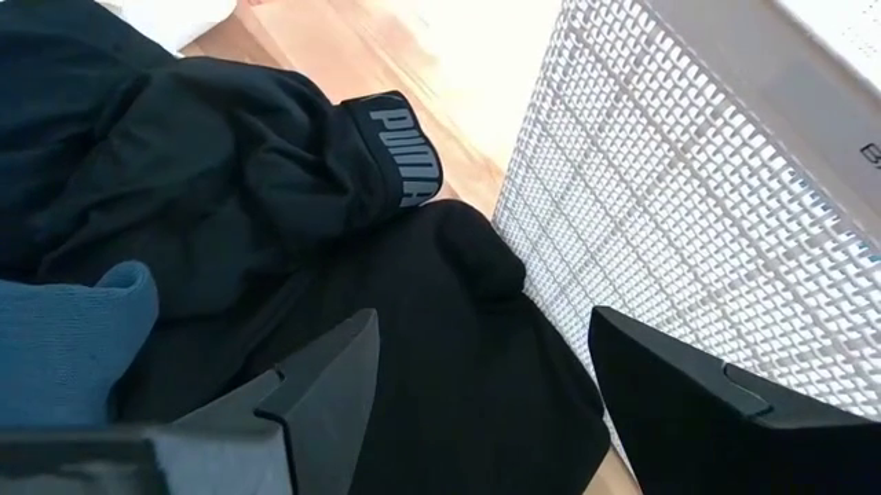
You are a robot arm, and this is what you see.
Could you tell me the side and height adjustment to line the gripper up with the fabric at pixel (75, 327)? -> Just 0.15m left and 0.03m down.
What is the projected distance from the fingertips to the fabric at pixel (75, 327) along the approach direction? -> 0.05m or so.
